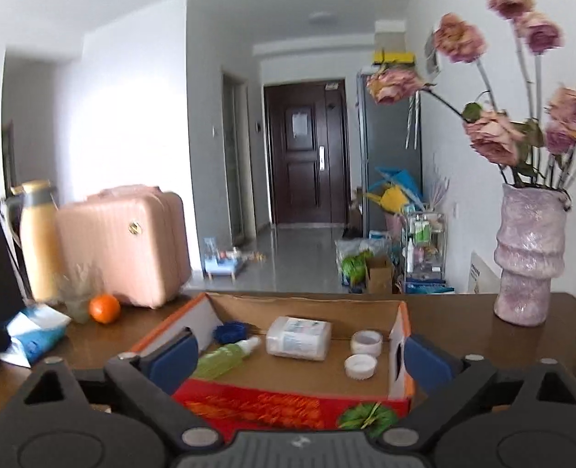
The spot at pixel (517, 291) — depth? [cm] Approximately 48 centimetres.
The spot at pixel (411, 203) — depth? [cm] Approximately 229 centimetres.
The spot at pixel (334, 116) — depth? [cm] Approximately 456 centimetres.
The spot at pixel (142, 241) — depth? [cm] Approximately 62 centimetres.
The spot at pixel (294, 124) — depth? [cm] Approximately 470 centimetres.
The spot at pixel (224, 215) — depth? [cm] Approximately 357 centimetres.
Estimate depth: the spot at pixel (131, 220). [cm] Approximately 61 centimetres.
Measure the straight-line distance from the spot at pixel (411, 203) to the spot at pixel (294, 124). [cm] Approximately 286 centimetres.
